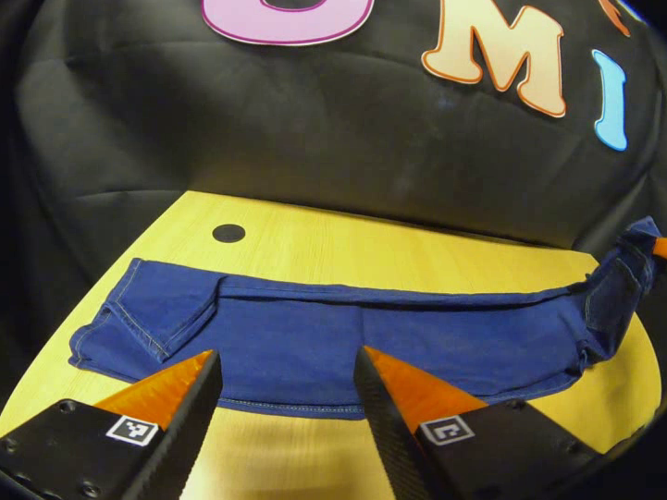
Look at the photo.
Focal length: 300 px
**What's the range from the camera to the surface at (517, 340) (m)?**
0.337 m

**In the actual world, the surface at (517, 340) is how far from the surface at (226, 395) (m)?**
0.368 m

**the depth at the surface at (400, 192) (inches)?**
20.8 in

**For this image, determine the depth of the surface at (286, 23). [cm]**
31.5 cm

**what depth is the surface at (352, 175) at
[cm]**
50.7 cm

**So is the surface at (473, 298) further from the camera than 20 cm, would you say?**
yep

